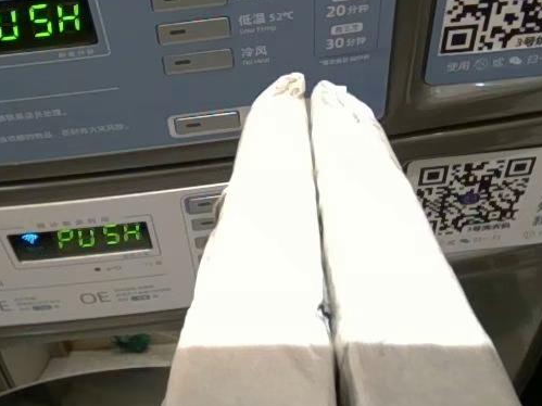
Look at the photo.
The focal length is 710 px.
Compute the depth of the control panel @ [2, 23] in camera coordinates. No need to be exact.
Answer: 25 cm
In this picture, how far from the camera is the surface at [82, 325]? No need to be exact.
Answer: 41 cm
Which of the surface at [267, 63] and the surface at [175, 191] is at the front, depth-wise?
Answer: the surface at [267, 63]
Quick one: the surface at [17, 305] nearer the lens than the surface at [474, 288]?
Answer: yes
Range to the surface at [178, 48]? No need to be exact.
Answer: 27 cm
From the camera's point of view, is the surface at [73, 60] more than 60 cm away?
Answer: no
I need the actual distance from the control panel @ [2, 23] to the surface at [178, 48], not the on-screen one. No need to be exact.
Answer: 6 cm
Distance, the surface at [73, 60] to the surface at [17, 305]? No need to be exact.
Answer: 18 cm
